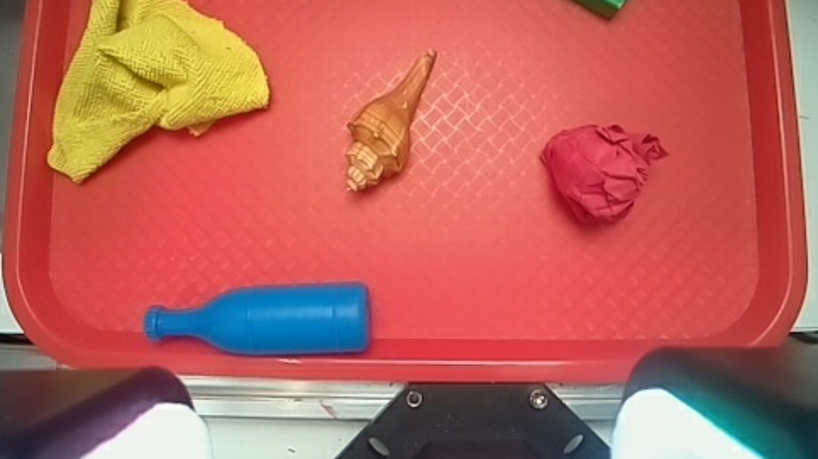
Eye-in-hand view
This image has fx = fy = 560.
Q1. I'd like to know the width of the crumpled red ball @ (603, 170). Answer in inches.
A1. 2.0 in

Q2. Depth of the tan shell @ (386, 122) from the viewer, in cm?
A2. 29.4 cm

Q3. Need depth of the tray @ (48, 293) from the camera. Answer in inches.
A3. 12.0 in

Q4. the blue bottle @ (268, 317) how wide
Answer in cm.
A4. 3.3 cm

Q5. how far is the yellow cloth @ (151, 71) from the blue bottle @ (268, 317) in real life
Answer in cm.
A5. 14.8 cm

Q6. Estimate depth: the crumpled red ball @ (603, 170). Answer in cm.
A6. 27.7 cm

